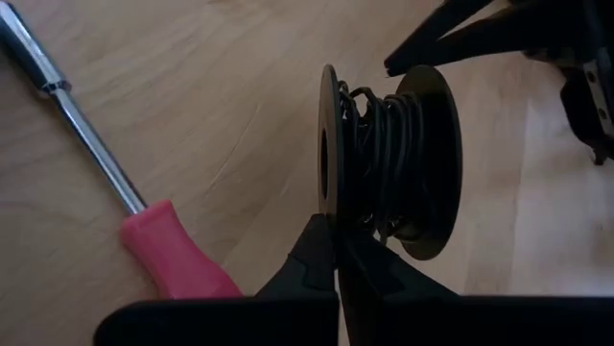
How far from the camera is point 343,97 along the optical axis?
10.3 centimetres

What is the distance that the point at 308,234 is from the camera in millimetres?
87

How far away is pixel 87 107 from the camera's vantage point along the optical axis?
0.372 feet

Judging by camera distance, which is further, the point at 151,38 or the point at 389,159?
the point at 151,38

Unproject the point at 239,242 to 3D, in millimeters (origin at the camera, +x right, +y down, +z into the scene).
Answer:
(-29, 28, 128)

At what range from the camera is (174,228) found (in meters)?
0.104

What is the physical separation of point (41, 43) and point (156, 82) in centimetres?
3.9

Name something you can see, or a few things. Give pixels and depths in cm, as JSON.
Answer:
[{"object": "red-handled screwdriver", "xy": [173, 259], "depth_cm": 10.0}, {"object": "black spool", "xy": [389, 158], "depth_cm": 9.4}]

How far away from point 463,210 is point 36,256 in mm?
233

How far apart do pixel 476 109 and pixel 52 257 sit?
31.3 centimetres

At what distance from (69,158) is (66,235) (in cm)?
2.7

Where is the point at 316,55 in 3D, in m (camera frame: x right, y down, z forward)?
(0.004, -0.073, 0.190)

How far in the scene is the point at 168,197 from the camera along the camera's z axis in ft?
0.390

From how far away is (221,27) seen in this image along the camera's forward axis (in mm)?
158

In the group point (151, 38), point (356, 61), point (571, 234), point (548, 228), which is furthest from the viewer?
point (571, 234)

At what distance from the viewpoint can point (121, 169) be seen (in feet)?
0.362

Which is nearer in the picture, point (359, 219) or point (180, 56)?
point (359, 219)

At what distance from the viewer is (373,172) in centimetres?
9.4
